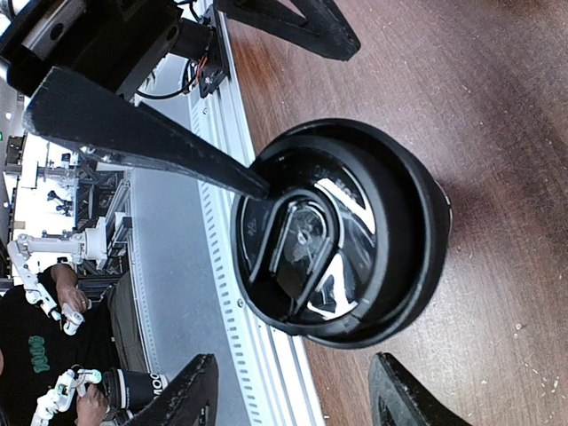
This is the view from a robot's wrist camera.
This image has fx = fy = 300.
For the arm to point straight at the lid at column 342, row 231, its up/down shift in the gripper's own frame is 1.7 inches up.
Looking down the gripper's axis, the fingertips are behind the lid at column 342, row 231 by 0.8 inches.
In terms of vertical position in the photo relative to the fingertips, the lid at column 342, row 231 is further up.
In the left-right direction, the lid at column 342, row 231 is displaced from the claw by 0.6 inches right.
